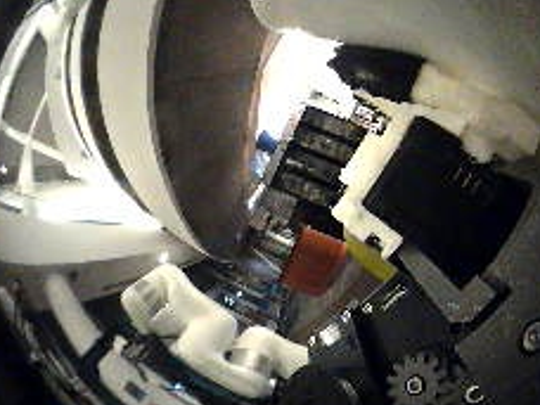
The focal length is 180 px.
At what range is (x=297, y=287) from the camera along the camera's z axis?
10.339ft

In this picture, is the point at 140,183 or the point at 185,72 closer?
the point at 185,72

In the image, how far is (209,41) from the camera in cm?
125.6

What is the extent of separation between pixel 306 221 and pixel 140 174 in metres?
3.098

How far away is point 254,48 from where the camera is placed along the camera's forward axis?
6.010ft

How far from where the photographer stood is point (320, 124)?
3.464 m

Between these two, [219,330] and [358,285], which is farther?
[358,285]

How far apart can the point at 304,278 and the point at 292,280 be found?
0.225m

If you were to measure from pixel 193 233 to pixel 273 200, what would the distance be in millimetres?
1859

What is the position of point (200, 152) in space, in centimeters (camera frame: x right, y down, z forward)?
(-90.9, -61.2, 224.0)

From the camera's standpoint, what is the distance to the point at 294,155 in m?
3.653

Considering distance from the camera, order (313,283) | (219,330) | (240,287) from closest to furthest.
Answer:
(219,330) → (313,283) → (240,287)

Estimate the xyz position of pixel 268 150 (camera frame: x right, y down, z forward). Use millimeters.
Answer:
(-53, -1218, 4184)

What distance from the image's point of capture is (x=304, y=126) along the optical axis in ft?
11.577

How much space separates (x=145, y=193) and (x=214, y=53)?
7.653 ft

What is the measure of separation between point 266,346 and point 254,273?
593.1cm

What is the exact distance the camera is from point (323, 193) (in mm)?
3618

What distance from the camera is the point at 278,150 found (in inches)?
137.49

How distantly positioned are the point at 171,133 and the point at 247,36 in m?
1.375

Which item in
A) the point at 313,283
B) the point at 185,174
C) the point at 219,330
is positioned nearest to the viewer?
the point at 219,330

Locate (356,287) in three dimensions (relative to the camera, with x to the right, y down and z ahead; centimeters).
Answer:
(110.7, 118.2, 215.1)

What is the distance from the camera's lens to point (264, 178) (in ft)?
12.191

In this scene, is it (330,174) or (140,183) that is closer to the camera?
(140,183)
